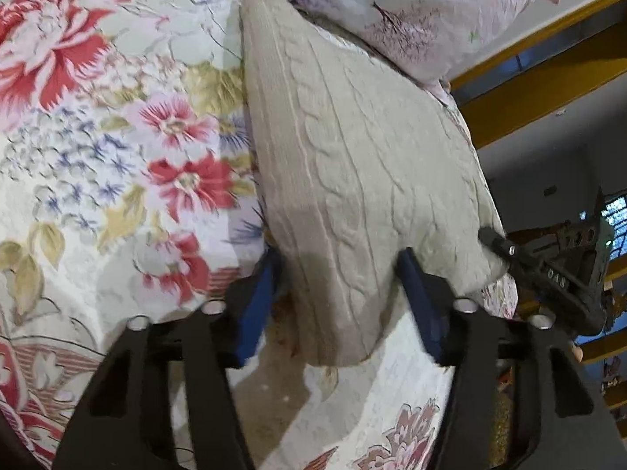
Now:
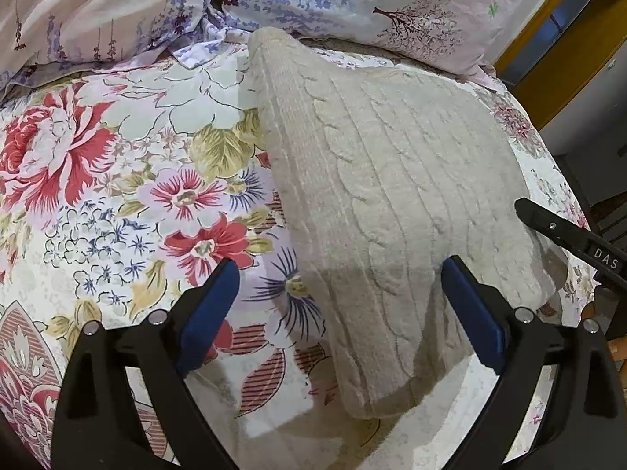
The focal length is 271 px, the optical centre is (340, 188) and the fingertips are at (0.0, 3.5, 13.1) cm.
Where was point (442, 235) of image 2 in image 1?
[398, 215]
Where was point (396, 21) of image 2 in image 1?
[386, 20]
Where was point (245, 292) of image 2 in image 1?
[225, 232]
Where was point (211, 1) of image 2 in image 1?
out of view
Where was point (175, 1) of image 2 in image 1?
out of view
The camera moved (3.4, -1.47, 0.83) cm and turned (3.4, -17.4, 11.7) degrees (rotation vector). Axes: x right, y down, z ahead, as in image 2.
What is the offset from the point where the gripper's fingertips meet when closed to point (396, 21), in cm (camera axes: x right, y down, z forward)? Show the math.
In image 1: (386, 20)
Lens distortion: too large to triangulate
Depth by eye ≈ 25.9 cm
Right of the camera ≈ 6.3 cm
Down from the camera ≈ -18.8 cm
From the fingertips = (right, down, depth) - fingertips = (6.3, -18.8, 25.9) - (0.0, 3.5, 13.1) = (6.3, -22.3, 12.8) cm
Would closing now pinch that exact spot? no
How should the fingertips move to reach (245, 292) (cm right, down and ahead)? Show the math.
In image 1: (225, 232)
Lens distortion: significant, but it mostly cancels in the depth
Corrected for the turn = (225, 232) rotated by (-3.4, 17.4, -11.7) degrees = (324, 258)
Disparity in x = 324 - 245 = 79 px
Pixels from centre = 324 - 340 = -16 px
Depth = (focal length × move right - pixels from centre × move ahead) / disparity = (271 × 3.4 - (-16) × 0.83) / 79 = (921.4 - (-13.28)) / 79 = 934.68 / 79 = 11.8 cm
Right of the camera ≈ -4.6 cm
Down from the camera ≈ 5.0 cm
From the fingertips = (right, down, depth) - fingertips = (-4.6, 5.0, 11.8) - (0.0, 3.5, 13.1) = (-4.6, 1.5, -1.3) cm
Would closing now pinch that exact spot? maybe
